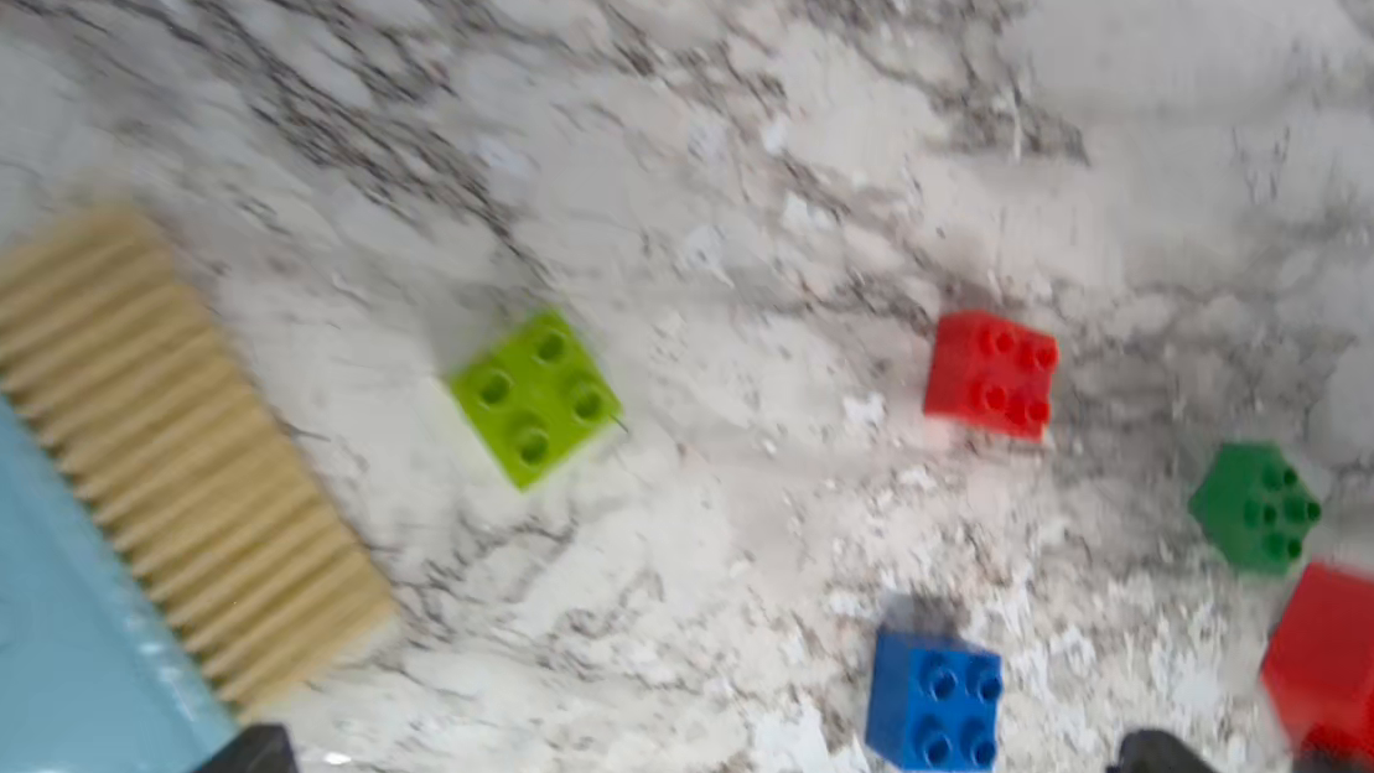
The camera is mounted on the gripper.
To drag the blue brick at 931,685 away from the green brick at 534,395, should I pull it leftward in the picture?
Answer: no
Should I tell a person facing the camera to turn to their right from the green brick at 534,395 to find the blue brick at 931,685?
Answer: no
